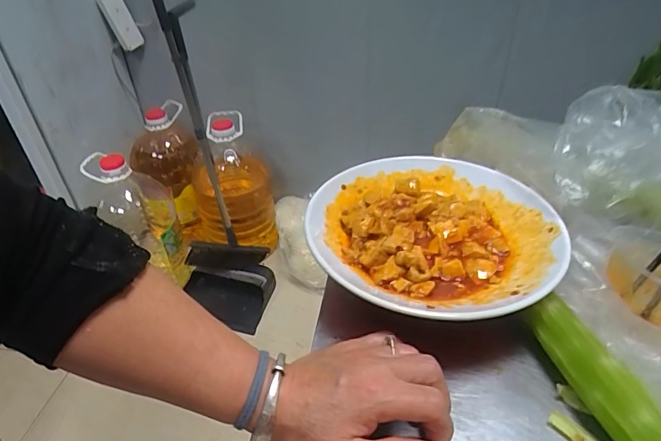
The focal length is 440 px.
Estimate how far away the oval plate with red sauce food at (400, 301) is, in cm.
37.9
